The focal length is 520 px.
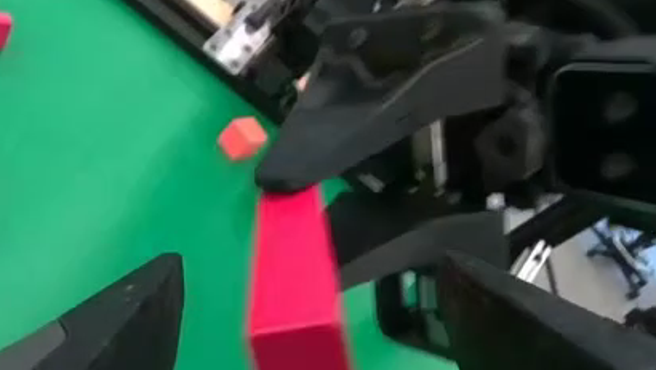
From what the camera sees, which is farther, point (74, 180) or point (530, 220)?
point (530, 220)

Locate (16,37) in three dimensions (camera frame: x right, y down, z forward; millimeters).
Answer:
(-270, -128, 418)

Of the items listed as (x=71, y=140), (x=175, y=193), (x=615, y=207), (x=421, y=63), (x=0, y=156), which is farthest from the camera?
(x=175, y=193)

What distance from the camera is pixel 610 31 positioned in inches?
8.09

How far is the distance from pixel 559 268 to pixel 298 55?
3.005m

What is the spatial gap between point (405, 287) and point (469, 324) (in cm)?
13.1

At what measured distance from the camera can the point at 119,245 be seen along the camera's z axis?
0.368 meters

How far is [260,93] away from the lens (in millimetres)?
601

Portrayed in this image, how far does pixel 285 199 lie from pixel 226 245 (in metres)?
0.331

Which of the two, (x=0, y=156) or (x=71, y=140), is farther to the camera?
(x=71, y=140)

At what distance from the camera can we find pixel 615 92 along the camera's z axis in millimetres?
163

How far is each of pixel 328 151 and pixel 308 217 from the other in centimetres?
2.4

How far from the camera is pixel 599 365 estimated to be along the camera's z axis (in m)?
0.066

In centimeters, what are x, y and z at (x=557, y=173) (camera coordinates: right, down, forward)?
(7.5, -0.4, 18.4)

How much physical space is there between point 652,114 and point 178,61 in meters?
0.487

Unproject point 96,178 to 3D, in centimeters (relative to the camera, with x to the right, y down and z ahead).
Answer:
(-18.3, -0.5, 39.0)

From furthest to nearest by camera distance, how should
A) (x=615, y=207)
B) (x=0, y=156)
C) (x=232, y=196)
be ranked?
(x=232, y=196), (x=0, y=156), (x=615, y=207)

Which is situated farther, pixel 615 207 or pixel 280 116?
pixel 280 116

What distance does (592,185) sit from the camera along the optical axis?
0.178 m

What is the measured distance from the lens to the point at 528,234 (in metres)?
0.646

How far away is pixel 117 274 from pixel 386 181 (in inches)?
8.98

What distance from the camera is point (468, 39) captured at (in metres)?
0.149

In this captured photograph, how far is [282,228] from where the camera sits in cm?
10.9
